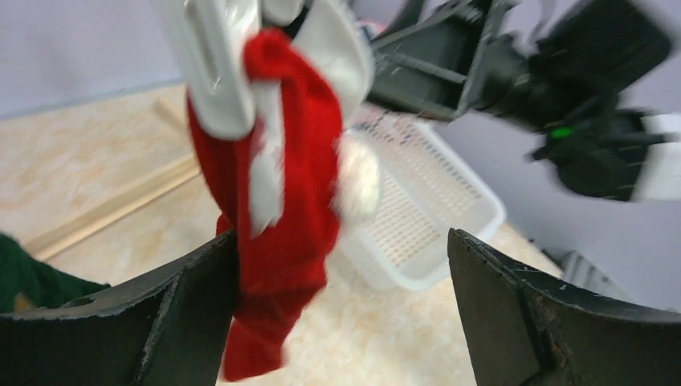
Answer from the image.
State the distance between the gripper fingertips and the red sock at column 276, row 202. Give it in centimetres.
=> 6.7
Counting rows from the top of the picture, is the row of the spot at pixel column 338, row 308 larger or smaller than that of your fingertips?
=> larger
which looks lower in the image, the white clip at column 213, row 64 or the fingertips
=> the fingertips
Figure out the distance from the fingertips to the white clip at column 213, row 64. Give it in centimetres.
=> 8.9
